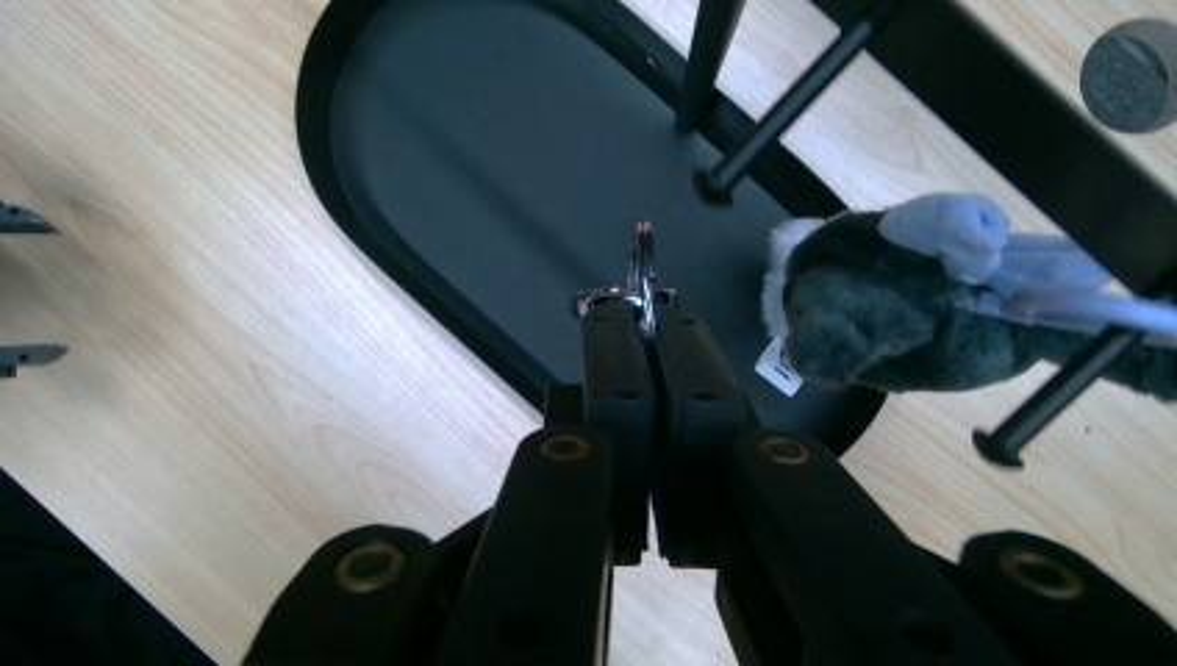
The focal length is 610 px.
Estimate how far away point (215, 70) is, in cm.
29.8
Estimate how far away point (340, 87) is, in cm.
28.9
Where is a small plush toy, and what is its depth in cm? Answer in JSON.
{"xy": [909, 287], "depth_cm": 13.9}
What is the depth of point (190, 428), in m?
0.313
